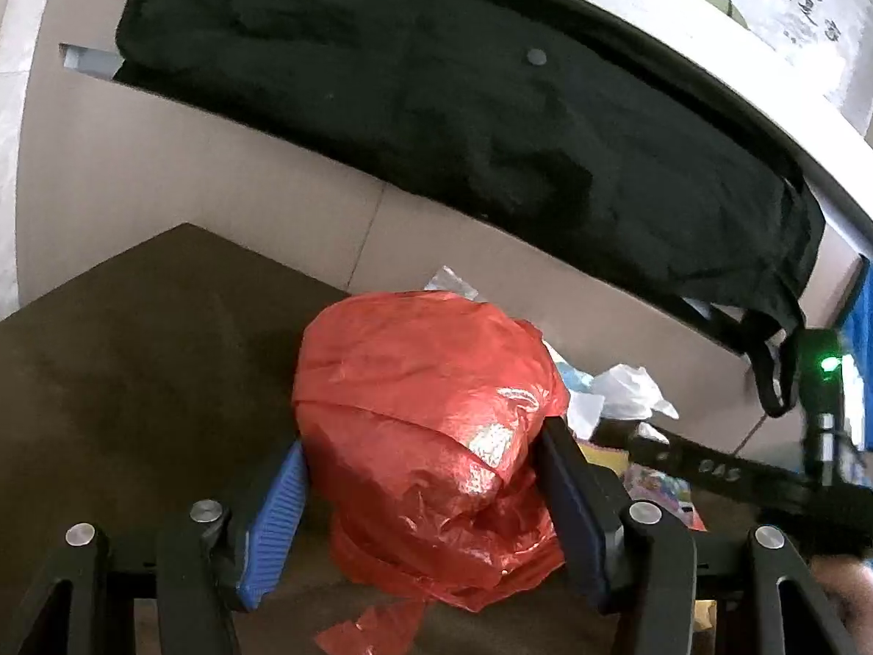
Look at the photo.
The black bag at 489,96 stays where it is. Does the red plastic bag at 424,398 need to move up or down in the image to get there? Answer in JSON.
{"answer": "up"}

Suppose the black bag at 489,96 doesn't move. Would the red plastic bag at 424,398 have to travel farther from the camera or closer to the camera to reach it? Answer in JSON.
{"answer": "farther"}

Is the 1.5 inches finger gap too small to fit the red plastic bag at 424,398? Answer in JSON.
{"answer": true}

